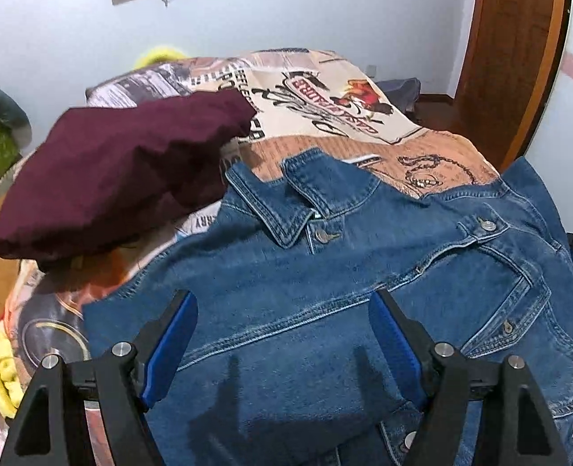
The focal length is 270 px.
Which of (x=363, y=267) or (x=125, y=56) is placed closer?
(x=363, y=267)

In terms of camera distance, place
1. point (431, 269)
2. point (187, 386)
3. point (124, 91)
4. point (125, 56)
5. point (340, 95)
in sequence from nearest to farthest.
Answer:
point (187, 386)
point (431, 269)
point (124, 91)
point (340, 95)
point (125, 56)

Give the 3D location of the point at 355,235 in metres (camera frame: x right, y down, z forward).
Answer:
(0.067, 0.002, 0.263)

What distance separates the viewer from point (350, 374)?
0.512 feet

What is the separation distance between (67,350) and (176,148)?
0.244 meters

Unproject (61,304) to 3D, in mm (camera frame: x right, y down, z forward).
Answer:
(-253, 84, 222)

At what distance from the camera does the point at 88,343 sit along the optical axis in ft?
0.651

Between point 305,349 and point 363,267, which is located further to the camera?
point 363,267

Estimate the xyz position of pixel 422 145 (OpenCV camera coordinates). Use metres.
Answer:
(0.242, -0.152, 0.422)

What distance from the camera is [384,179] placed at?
36.3 cm

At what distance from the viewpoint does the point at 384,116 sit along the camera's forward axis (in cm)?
55.4

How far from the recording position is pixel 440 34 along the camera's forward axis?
52.13 inches

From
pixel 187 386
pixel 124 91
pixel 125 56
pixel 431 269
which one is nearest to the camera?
pixel 187 386

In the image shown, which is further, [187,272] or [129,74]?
[129,74]

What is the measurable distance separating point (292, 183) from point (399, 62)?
178.8 cm

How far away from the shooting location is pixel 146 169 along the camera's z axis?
0.222 metres

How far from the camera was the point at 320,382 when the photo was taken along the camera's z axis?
0.154 m

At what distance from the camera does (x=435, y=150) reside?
39.0 centimetres

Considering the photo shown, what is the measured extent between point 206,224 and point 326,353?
0.178 m

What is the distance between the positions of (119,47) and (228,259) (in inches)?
53.08

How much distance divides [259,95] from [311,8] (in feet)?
3.431

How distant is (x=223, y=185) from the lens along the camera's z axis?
299 millimetres
